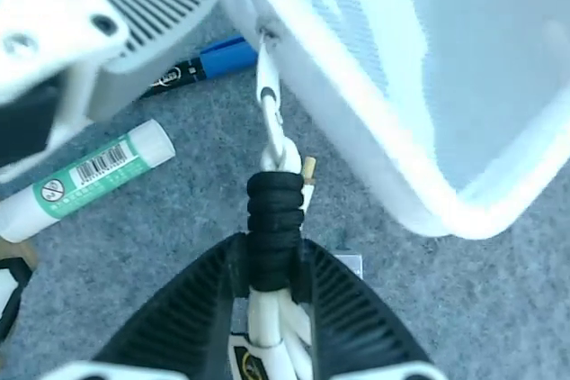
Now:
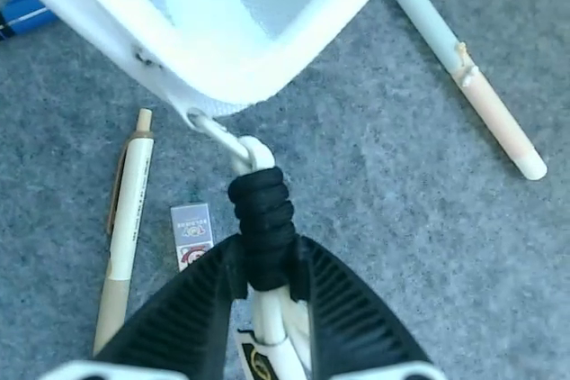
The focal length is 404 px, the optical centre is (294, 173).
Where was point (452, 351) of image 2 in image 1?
out of view
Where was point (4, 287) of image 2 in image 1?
hidden
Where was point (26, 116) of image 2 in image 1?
[202, 152]
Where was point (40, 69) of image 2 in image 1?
[220, 111]
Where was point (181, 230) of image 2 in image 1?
hidden
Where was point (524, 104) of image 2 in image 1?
out of view
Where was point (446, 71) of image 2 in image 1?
out of view
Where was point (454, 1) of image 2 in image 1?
out of view
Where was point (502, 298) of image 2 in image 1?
out of view
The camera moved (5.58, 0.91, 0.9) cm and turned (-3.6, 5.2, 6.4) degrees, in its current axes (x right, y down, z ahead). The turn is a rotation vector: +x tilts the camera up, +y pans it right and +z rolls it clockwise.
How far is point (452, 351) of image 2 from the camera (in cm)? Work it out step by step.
Same point in image 1: out of view, so can't triangulate
Depth by eye ≈ 21.3 cm
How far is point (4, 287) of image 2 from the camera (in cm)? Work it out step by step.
Same point in image 1: hidden, so can't triangulate
Depth by eye ≈ 17.7 cm
